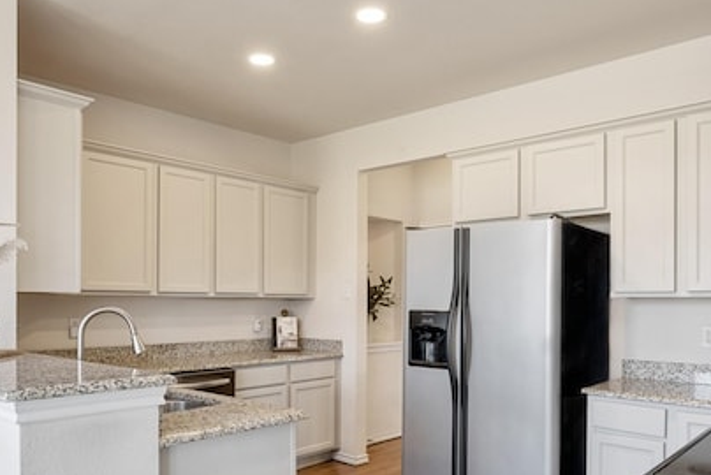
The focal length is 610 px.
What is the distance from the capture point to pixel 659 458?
279 centimetres

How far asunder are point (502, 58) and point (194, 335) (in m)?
2.93

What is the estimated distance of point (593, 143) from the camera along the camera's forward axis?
349 cm

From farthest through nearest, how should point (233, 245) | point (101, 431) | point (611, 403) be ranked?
point (233, 245) > point (611, 403) > point (101, 431)

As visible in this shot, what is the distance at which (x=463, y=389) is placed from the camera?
3.24 metres

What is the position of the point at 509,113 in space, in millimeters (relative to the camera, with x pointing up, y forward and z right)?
(785, 3927, 977)

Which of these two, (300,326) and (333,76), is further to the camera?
(300,326)

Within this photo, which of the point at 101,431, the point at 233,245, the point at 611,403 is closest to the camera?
the point at 101,431

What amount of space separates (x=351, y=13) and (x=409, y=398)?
210 cm

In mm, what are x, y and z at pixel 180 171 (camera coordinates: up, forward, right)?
(457, 4250, -1228)

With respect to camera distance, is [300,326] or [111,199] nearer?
[111,199]

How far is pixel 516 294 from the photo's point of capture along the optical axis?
121 inches

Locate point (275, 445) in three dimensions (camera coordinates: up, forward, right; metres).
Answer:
(-0.73, 2.09, -0.28)

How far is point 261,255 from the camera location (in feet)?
15.6

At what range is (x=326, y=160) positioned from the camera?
5142 millimetres

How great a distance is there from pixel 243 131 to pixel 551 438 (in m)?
3.40

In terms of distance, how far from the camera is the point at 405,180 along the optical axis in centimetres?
588

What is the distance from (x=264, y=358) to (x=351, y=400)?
2.66 ft

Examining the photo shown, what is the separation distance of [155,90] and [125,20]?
1083 millimetres

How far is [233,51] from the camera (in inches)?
133

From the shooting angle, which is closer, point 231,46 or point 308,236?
point 231,46

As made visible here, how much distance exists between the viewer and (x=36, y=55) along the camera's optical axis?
343cm

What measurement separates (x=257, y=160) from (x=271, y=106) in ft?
2.93
